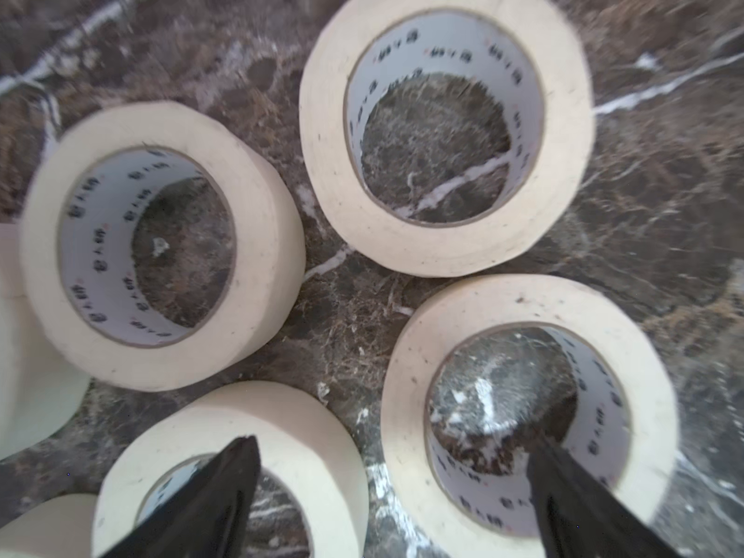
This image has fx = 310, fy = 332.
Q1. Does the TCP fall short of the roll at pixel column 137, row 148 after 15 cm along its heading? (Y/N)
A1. N

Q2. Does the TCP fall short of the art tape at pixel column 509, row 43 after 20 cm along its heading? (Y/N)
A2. N

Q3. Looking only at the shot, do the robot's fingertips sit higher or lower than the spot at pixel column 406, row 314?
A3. lower

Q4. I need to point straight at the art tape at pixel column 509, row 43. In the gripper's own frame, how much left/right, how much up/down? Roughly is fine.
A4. right by 5 cm, up by 11 cm

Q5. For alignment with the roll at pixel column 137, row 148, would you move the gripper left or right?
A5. left

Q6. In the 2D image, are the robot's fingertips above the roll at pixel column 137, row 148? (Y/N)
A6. N

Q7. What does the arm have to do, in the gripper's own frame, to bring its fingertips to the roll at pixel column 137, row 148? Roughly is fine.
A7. left by 11 cm, up by 7 cm, forward by 8 cm

